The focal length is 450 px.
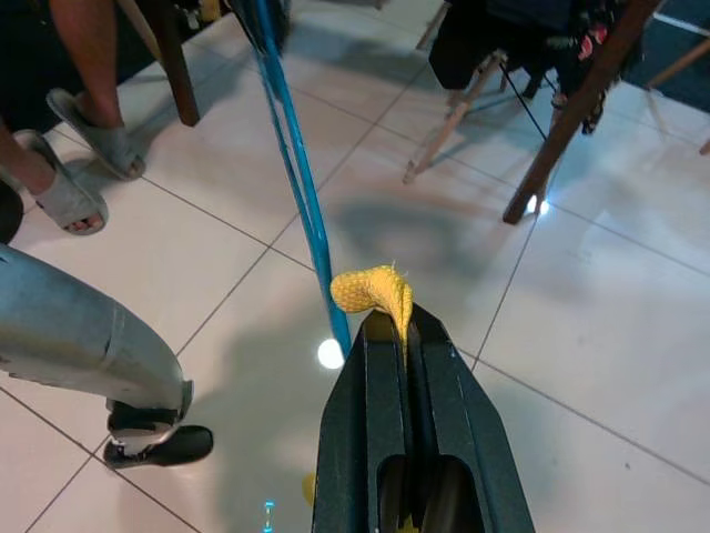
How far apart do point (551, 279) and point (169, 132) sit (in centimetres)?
105.8

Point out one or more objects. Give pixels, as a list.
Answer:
- hanger (296,178)

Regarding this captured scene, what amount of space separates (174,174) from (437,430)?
1.184m

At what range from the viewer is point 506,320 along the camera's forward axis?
38.56 inches

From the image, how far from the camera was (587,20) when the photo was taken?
2.752ft

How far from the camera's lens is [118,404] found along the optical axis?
509 mm

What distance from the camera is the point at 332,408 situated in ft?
0.248

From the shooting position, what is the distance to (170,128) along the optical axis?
47.83 inches

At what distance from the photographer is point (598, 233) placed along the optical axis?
1.139 m

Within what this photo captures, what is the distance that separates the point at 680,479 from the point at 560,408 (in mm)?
232

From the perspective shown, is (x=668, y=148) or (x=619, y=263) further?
(x=668, y=148)

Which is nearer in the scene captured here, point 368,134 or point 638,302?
point 638,302

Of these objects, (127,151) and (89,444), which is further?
(127,151)

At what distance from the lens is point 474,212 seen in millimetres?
1146

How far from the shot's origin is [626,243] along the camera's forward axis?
1.128 m

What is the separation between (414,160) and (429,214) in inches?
7.40

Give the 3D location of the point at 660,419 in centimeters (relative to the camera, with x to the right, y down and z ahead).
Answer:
(60.8, 31.5, 88.3)

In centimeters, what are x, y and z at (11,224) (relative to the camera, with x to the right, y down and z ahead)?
(-78.2, -8.2, 100.9)
